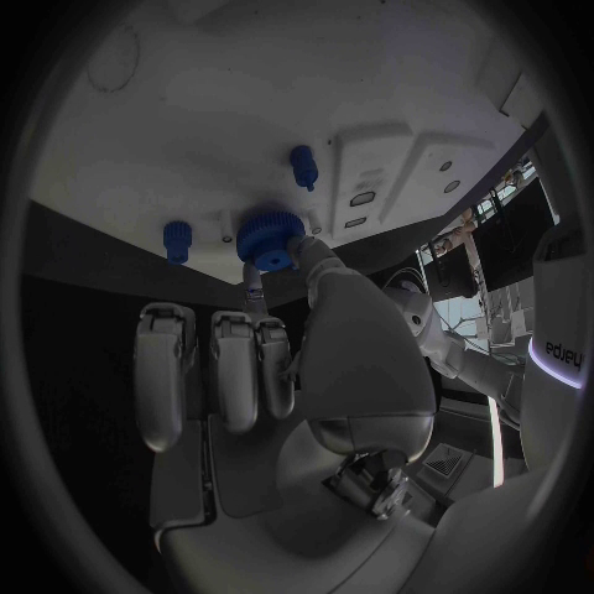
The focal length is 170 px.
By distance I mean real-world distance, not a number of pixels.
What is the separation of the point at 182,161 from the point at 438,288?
171.3 cm

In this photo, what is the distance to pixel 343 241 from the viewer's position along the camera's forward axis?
0.233m

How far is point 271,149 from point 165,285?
0.198m

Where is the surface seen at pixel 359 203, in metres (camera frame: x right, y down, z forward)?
(0.060, -0.067, 0.134)

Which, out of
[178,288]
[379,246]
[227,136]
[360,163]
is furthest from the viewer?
[379,246]

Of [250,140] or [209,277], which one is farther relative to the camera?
[209,277]

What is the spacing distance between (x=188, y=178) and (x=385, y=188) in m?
0.150

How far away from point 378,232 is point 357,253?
8.5cm

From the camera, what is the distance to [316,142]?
80mm

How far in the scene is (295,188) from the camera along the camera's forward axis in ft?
0.368

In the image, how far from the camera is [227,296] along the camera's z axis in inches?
12.56

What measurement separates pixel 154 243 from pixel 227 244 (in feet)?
0.220

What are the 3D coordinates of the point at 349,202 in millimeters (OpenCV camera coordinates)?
(48, -65, 129)

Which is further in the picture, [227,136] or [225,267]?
[225,267]

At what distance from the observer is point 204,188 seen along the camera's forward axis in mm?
84

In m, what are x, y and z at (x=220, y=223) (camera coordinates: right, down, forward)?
(-0.052, -0.042, 0.109)

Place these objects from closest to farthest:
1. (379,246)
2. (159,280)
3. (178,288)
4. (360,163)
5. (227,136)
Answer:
(227,136) < (360,163) < (159,280) < (178,288) < (379,246)

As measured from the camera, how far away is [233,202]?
0.105 m

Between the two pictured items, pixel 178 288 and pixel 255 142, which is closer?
pixel 255 142

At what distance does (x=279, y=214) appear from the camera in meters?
0.124

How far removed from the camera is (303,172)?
0.268ft

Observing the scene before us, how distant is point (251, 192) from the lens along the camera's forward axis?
0.337 feet

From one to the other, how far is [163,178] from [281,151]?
0.221 ft
